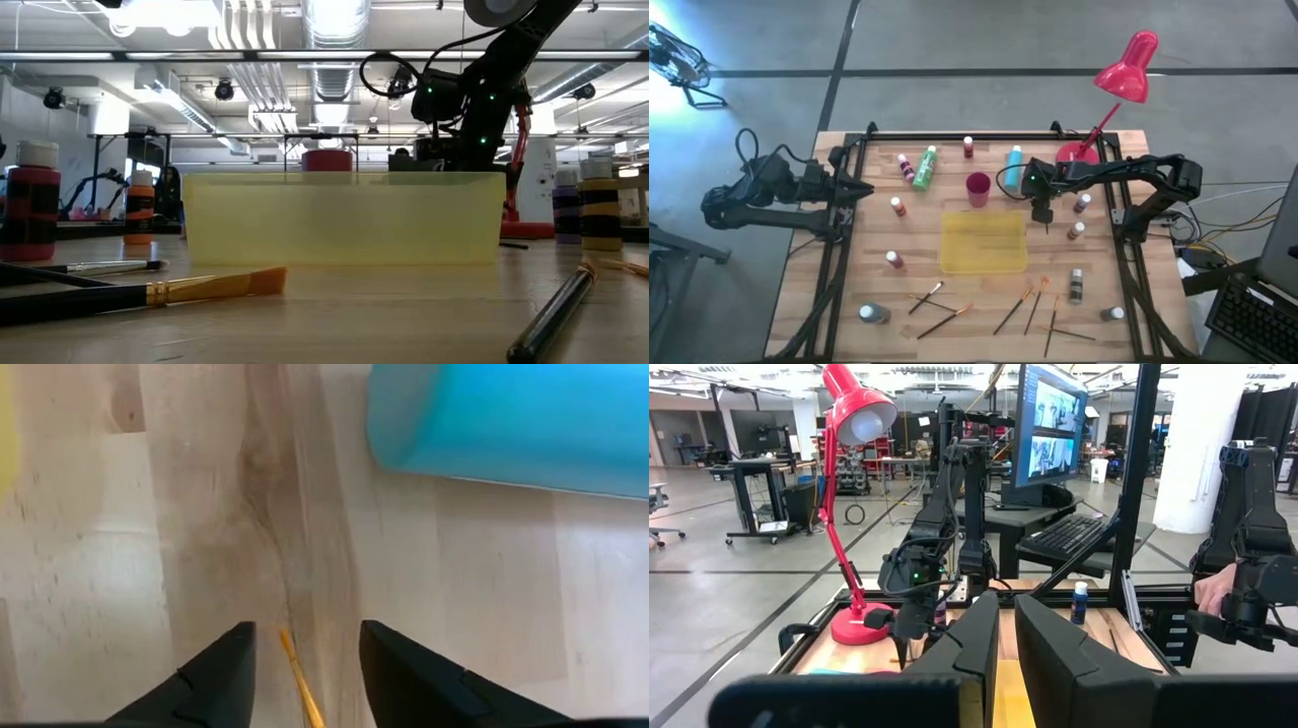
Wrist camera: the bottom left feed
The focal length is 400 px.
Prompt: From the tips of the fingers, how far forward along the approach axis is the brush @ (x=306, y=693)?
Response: 0.8 cm.

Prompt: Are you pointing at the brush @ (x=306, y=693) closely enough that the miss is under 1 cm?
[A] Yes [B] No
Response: B

